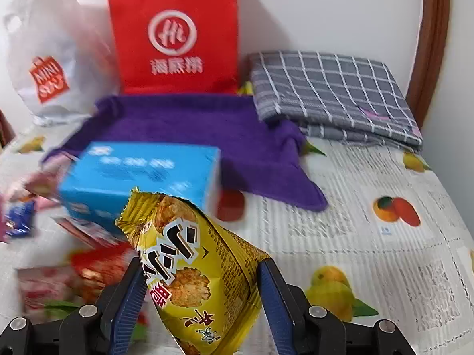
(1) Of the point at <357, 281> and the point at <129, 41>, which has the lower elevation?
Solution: the point at <357, 281>
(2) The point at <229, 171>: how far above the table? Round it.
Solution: 1in
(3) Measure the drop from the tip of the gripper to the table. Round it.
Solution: 3in
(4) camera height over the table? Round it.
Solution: 8in
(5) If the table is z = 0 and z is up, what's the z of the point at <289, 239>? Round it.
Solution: 0in
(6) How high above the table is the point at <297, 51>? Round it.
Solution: 4in
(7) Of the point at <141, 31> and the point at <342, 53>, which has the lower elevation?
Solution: the point at <342, 53>
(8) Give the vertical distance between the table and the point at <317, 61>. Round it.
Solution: 4in
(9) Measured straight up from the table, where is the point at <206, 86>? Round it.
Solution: 2in
